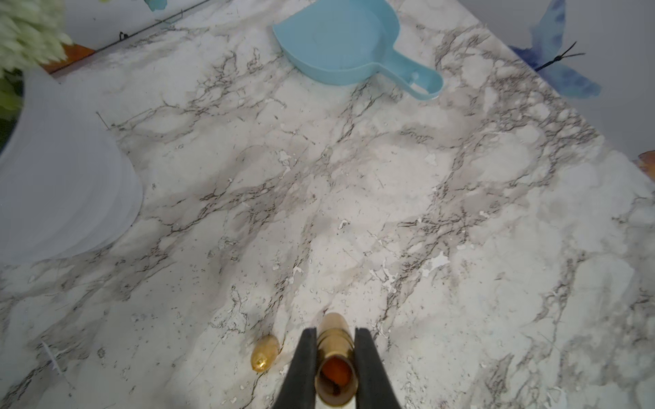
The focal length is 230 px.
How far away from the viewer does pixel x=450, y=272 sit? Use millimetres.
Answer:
~231 millimetres.
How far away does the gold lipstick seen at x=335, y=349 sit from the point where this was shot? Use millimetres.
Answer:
~81 millimetres.
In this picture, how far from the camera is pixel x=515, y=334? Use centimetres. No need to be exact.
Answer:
~22 centimetres.
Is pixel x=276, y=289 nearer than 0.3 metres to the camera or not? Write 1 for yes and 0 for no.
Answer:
1
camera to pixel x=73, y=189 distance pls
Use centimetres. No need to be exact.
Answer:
~14 centimetres.
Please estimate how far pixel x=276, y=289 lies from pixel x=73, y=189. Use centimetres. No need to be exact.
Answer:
~15 centimetres.
